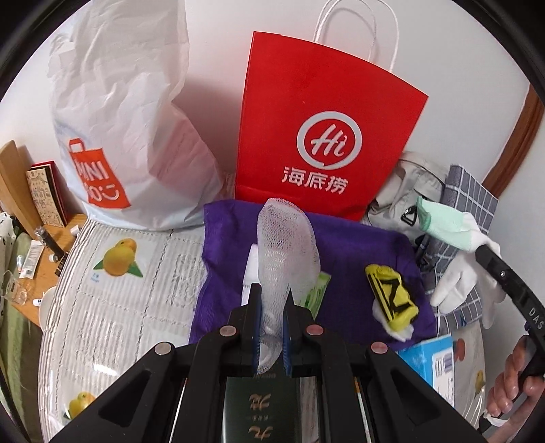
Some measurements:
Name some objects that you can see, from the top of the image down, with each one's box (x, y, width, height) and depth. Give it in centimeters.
red paper bag: [235, 32, 192, 188]; 22.1 cm
beige bag: [363, 152, 85, 92]; 28.4 cm
purple cloth: [190, 200, 246, 150]; 33.2 cm
yellow black packet: [365, 264, 54, 68]; 24.4 cm
green packet: [298, 272, 33, 47]; 22.0 cm

